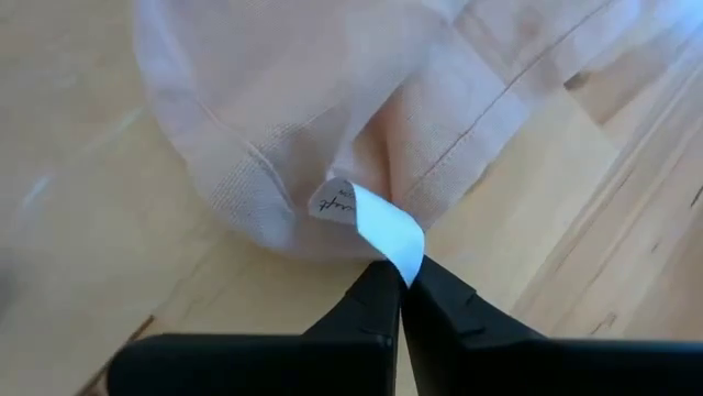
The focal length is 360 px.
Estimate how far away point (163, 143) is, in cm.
10.0
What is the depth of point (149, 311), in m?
0.096
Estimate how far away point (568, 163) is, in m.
0.134
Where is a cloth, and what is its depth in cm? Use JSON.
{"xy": [377, 92], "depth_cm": 10.7}
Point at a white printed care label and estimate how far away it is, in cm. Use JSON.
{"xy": [343, 204], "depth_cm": 10.3}
